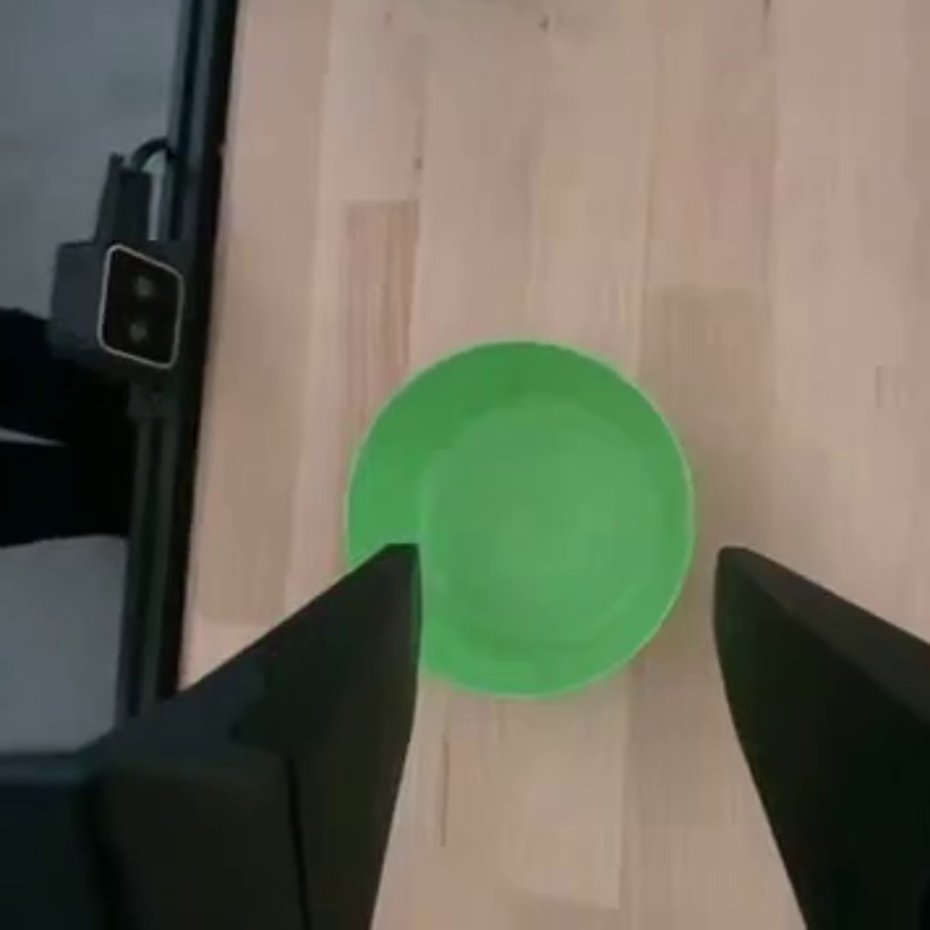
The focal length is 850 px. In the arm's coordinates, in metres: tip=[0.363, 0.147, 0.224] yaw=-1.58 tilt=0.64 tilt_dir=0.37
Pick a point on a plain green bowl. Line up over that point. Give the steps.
Plain green bowl: pixel (521, 463)
Going straight down, the gripper lands at: (676, 642)
Gap right in the picture ≈ -0.056 m
Gap up in the picture ≈ 0.067 m
Picture right, in the arm's axes = (cos(yaw), sin(yaw)) = (cos(-1.58), sin(-1.58)) = (-0.009, -1.000)
Picture up, in the arm's axes = (-sin(yaw), cos(yaw)) = (1.000, -0.009)
Move = gap right × picture right + gap up × picture up = -0.056 × (-0.009, -1.000) + 0.067 × (1.000, -0.009) = (0.068, 0.055) m
Target = tip + move = (0.363, 0.147) + (0.068, 0.055) = (0.431, 0.202) m
Length of the move = √(0.068² + 0.055²) = 0.087 m
Lined up already (within 0.02 m)? 0.087 ≥ 0.02, so no
